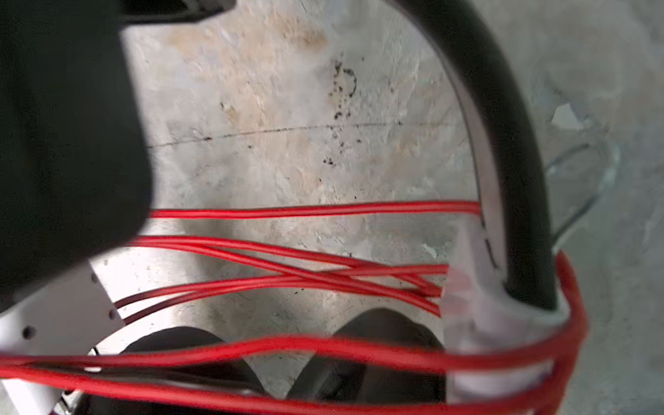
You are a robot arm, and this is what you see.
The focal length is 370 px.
The camera sees the spot at (198,77) at a depth of 212 mm.
The straight-line distance between the spot at (17,333) and the spot at (198,77) is 152 mm.
Checking the spot at (17,333) against the spot at (497,176), the one with less depth is the spot at (497,176).
Between the spot at (644,156) and the spot at (282,186), the greater distance from the camera belongs to the spot at (644,156).
Of the spot at (610,35) and the spot at (223,279), the one with the larger depth is the spot at (610,35).
Taking depth into account, the spot at (282,186) and the spot at (223,279) are 62 mm apart.
